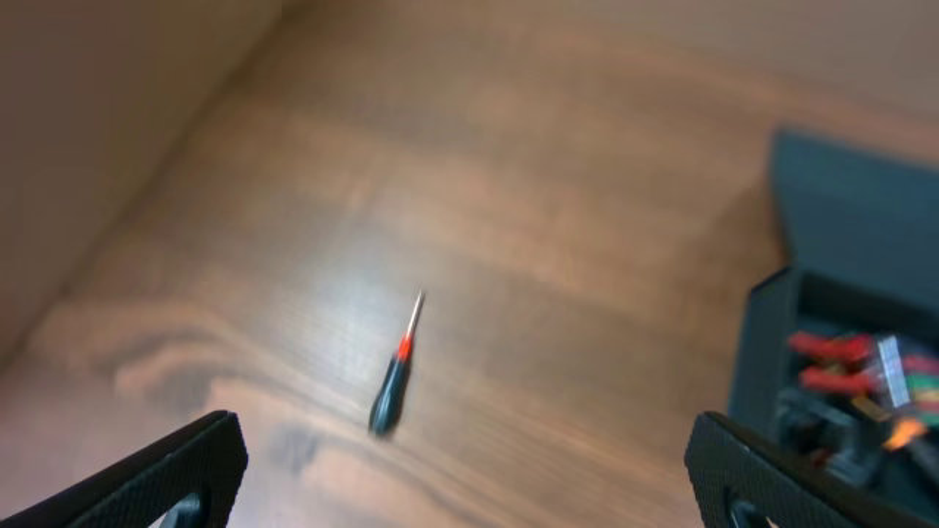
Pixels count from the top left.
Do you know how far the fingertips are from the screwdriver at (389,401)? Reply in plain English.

The distance separating the screwdriver from the fingertips is 36.9 cm.

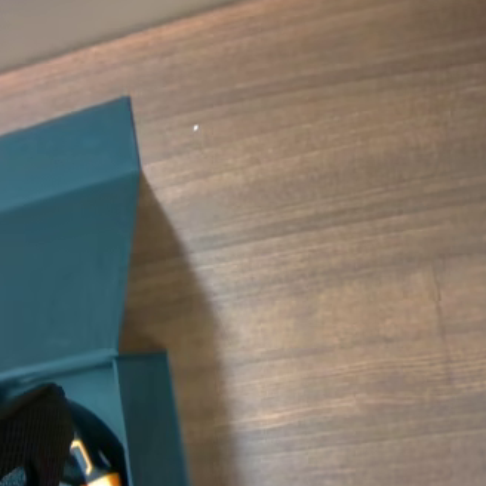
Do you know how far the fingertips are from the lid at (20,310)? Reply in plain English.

The distance separating the lid from the fingertips is 36.2 cm.

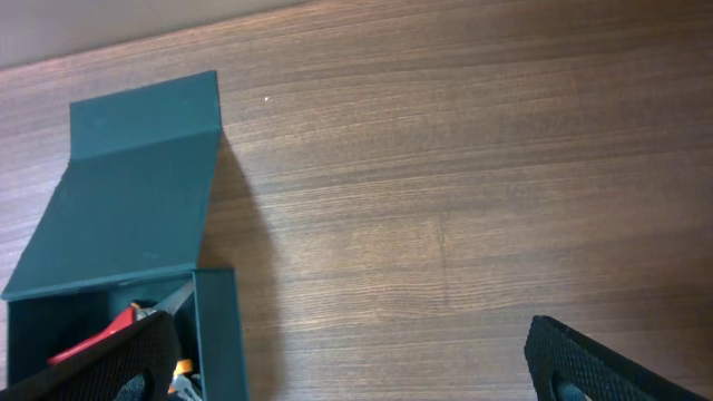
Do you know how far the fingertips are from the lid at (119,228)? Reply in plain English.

The distance separating the lid from the fingertips is 36.2 cm.

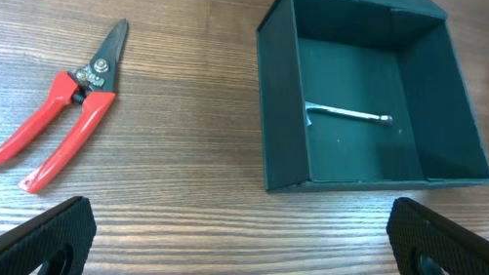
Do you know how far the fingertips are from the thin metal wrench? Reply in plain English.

The distance separating the thin metal wrench from the fingertips is 30.9 cm.

